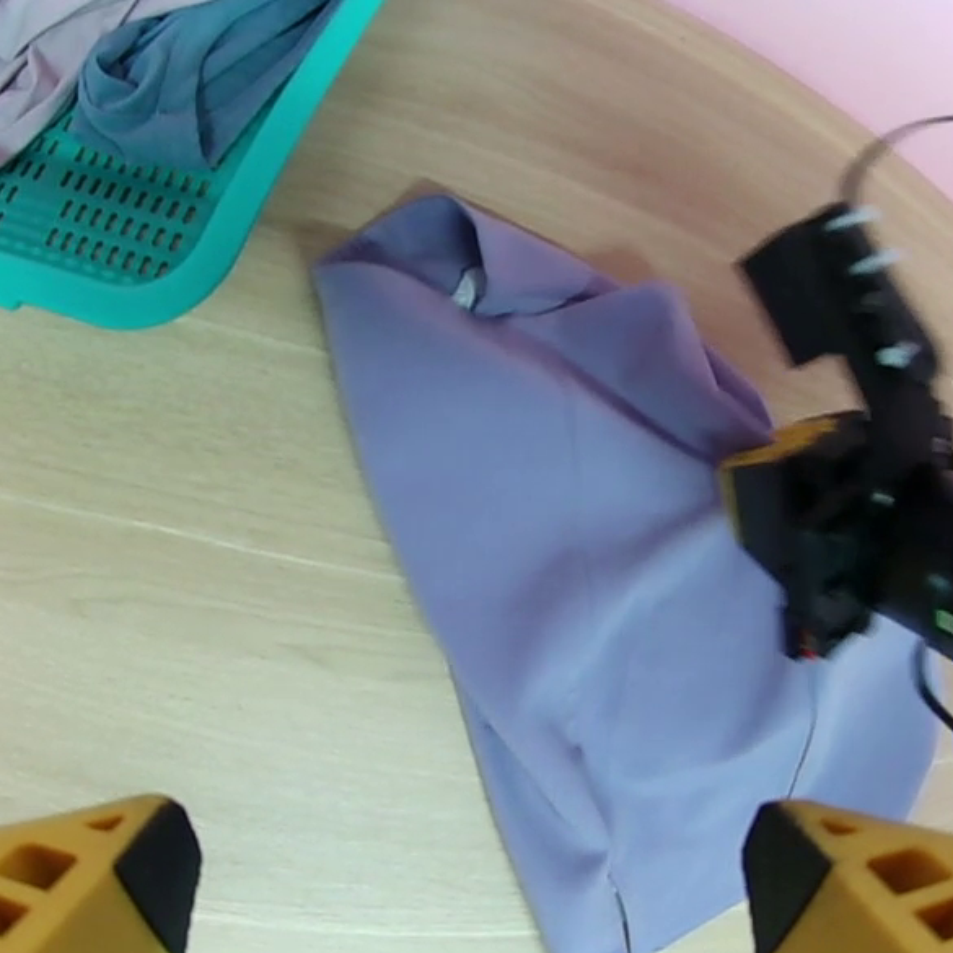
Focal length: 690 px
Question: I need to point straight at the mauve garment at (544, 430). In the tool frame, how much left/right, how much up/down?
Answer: Right by 35 millimetres and down by 22 millimetres

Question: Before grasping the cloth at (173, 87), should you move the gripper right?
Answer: No

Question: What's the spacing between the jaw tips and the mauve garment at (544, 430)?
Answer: 226 millimetres

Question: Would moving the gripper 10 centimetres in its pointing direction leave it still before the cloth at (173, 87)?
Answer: Yes

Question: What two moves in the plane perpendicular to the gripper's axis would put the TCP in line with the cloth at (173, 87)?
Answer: Left by 134 millimetres and up by 144 millimetres

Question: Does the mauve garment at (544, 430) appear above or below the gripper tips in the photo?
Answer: Above

